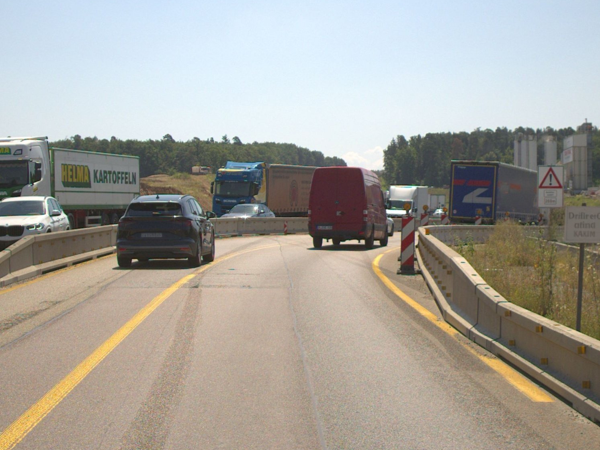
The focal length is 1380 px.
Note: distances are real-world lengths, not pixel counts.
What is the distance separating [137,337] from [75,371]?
3008 mm

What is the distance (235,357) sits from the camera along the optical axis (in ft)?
42.9

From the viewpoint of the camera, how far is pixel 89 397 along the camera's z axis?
10334mm

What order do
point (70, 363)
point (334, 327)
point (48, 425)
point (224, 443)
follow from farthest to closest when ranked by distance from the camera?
point (334, 327), point (70, 363), point (48, 425), point (224, 443)

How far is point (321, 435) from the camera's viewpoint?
8810 millimetres

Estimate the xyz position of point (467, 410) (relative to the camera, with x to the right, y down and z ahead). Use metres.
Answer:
(1.22, 1.34, 10.05)

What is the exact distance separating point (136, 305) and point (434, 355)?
6662 millimetres

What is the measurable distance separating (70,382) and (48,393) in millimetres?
501

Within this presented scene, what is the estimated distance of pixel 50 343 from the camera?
1411 cm

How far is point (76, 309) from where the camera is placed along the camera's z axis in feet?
60.4

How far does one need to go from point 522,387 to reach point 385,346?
3117 mm

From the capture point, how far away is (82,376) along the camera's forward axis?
11576mm

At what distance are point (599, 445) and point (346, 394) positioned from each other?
2506 millimetres

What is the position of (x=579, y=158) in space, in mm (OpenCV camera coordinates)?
(13097, -3112, 64758)

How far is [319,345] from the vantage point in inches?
553

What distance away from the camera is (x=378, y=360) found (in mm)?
12995

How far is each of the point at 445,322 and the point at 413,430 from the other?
8.27m

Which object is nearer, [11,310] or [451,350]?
[451,350]

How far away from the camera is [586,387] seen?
10.3m

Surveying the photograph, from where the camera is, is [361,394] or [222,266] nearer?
[361,394]

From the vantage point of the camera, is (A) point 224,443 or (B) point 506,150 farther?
(B) point 506,150

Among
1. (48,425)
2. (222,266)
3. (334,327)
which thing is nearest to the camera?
(48,425)

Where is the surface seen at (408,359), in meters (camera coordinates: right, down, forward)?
(1.02, 1.26, 13.02)
